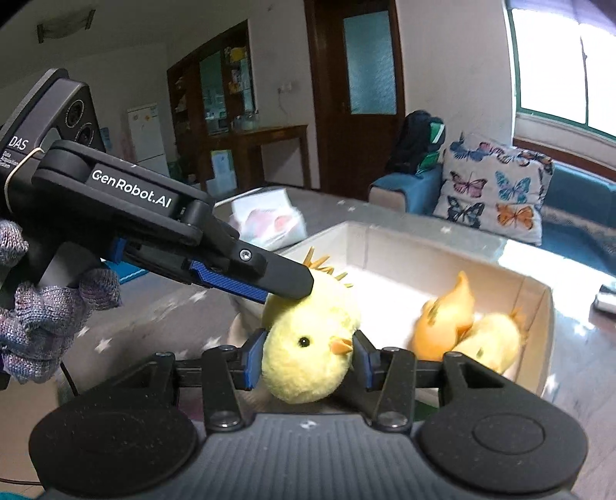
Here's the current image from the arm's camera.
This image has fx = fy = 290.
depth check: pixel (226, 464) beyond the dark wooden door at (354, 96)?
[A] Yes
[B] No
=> B
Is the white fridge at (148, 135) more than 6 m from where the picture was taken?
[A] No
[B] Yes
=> A
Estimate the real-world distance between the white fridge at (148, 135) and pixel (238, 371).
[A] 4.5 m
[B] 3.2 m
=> A
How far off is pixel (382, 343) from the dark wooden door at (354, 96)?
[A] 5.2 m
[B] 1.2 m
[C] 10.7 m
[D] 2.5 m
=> D
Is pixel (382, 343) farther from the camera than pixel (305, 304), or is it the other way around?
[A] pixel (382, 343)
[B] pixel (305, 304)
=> A
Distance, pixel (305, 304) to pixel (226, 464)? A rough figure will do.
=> 0.1 m
